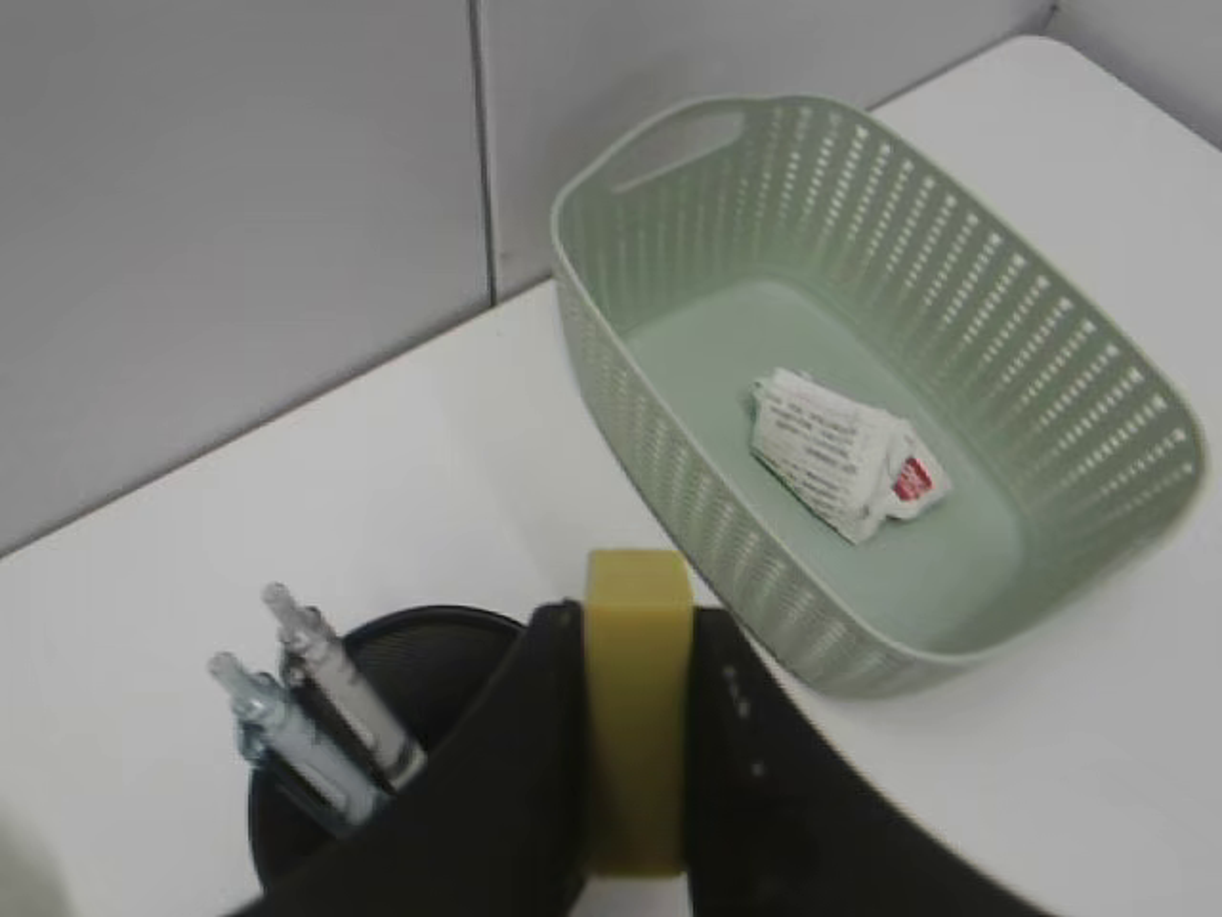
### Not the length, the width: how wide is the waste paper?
0.05 meters, roughly.

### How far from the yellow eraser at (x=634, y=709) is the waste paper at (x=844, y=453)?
Around 0.26 meters, point to point.

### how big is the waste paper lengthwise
close to 0.08 meters

